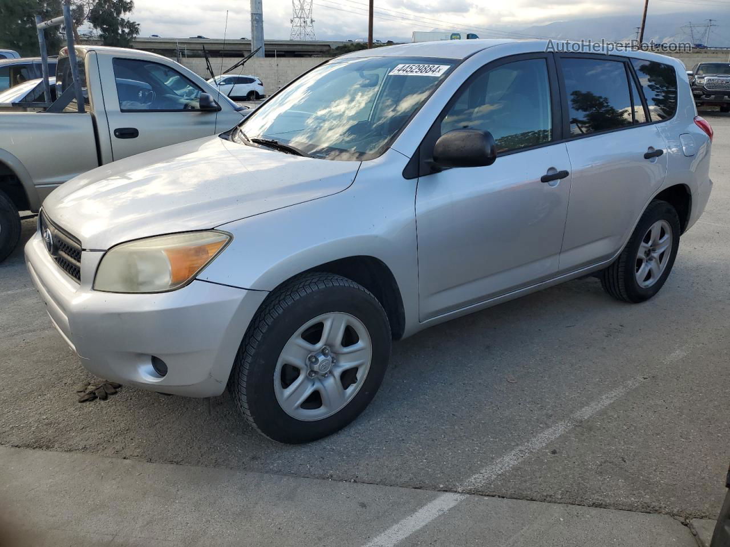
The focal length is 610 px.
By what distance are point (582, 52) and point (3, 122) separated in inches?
178

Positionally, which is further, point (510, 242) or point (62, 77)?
point (62, 77)

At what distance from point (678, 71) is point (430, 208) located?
9.38ft

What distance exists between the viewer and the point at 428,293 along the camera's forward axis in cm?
312

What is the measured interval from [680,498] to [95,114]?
5.24 meters

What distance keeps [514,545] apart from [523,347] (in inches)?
70.8

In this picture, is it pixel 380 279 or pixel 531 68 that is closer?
pixel 380 279

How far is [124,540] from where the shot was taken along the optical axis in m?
2.27

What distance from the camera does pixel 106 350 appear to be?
2469 millimetres

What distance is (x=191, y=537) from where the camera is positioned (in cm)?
229

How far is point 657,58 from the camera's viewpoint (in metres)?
4.46

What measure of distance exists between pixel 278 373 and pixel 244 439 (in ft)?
1.70

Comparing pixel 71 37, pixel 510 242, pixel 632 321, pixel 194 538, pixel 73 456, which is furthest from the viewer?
pixel 71 37

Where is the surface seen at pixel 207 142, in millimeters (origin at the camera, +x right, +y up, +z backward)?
(-967, 809, -3779)

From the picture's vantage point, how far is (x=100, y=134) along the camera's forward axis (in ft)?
17.9

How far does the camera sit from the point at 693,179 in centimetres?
452

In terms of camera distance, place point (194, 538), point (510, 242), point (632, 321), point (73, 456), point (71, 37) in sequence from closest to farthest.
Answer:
point (194, 538) < point (73, 456) < point (510, 242) < point (632, 321) < point (71, 37)

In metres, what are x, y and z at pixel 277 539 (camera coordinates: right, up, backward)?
(-0.33, -0.99, -2.28)

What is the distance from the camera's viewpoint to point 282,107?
3832mm

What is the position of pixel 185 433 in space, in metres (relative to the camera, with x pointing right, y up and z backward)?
(-0.86, -0.77, -2.95)

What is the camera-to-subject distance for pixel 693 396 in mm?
3334

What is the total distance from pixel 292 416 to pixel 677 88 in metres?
3.75

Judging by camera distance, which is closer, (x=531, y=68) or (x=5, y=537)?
(x=5, y=537)
